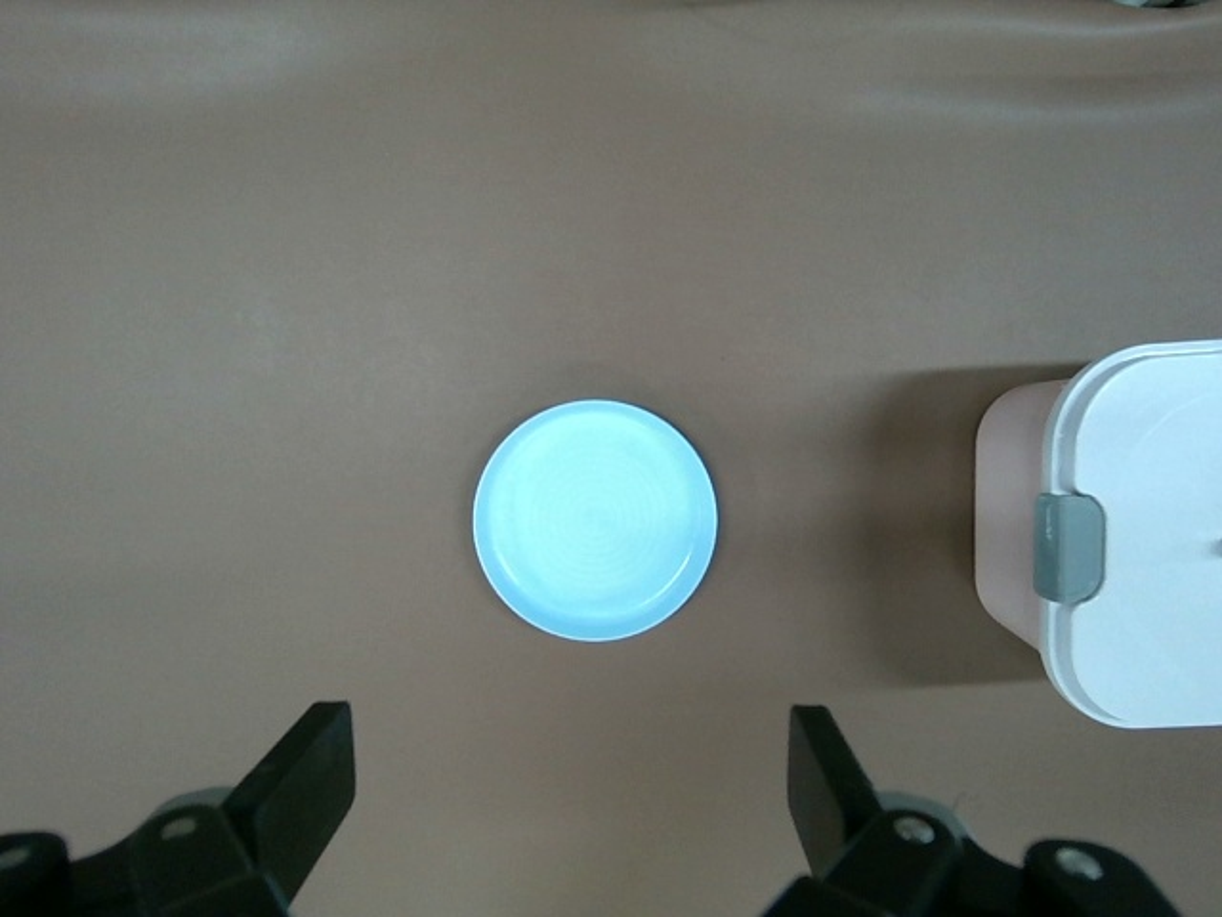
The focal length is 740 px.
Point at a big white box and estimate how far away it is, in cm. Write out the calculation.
Location: (1146, 535)
Edge pixels: (1097, 362), (1097, 721)
Size in pixels = 721 − 362 = 359 px
Actual size ≈ 22.2 cm
Depth = focal length × actual size ÷ size in pixels = 740 × 22.2 ÷ 359 = 45.8 cm
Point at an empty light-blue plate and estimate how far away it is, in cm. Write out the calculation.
Location: (594, 518)
Edge pixels: (472, 520), (718, 520)
Size in pixels = 718 − 472 = 246 px
Actual size ≈ 18.9 cm
Depth = focal length × actual size ÷ size in pixels = 740 × 18.9 ÷ 246 = 56.9 cm
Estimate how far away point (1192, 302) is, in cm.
58.2
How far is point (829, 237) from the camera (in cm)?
56.8
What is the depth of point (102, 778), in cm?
58.9
